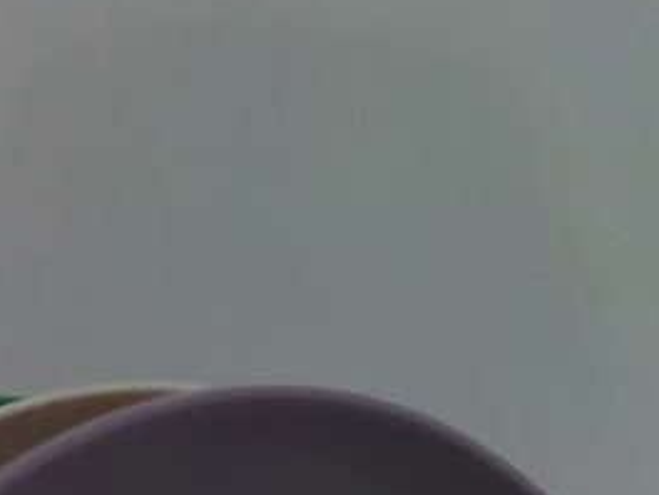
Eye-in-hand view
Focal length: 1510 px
**Order point (448,476) and point (366,254) by distance to the camera: which is closest?**
point (448,476)

**How far off is point (249,287) from whoever took this picture?**
46.3 cm

**Which has the lower depth value, point (600,138) or point (1,43)?**
point (1,43)

